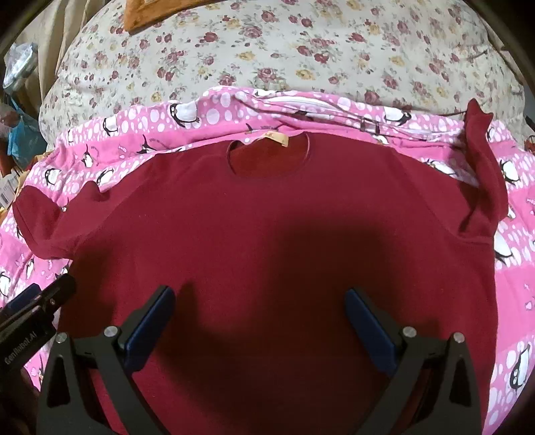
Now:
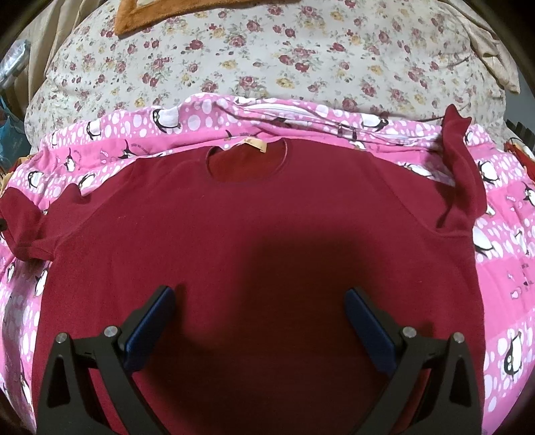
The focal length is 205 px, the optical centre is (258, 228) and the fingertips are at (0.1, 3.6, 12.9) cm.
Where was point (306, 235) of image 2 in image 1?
[330, 234]
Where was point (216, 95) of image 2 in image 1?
[234, 88]
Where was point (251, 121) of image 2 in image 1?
[272, 114]
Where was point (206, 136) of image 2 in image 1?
[226, 130]
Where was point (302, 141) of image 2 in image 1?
[325, 135]
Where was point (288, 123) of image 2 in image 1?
[310, 117]
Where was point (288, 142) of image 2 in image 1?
[310, 136]
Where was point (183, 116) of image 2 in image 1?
[202, 110]
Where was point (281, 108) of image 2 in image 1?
[302, 101]
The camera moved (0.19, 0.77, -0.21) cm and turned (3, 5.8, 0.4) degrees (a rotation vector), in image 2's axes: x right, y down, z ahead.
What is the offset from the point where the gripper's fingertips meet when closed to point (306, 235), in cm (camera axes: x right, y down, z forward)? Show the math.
Match in image 1: (330, 234)
Lens distortion: small
With the camera's turn undone = (330, 234) rotated by (-3, -5.8, -0.4) degrees = (308, 244)
Shift in y = 244 - 235 = 9 px, too small to triangulate
Depth ≈ 14.5 cm
Right of the camera = (x - centre x) × depth / focal length = (306 - 258) × 14.5 / 205 = 3.4 cm
Down from the camera = (y - centre y) × depth / focal length = (235 - 228) × 14.5 / 205 = 0.5 cm
From the fingertips = (right, down, depth) - fingertips = (3.4, 0.5, 14.5) - (0.1, 3.6, 12.9) = (3.3, -3.1, 1.6) cm
Between the fingers? no
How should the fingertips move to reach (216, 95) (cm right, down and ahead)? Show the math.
Match in image 1: (234, 88)
Lens distortion: too large to triangulate
Depth ≈ 24.4 cm
Right of the camera ≈ -6.0 cm
Down from the camera ≈ -18.9 cm
From the fingertips = (right, down, depth) - fingertips = (-6.0, -18.9, 24.4) - (0.1, 3.6, 12.9) = (-6.1, -22.5, 11.5) cm
Between the fingers? no
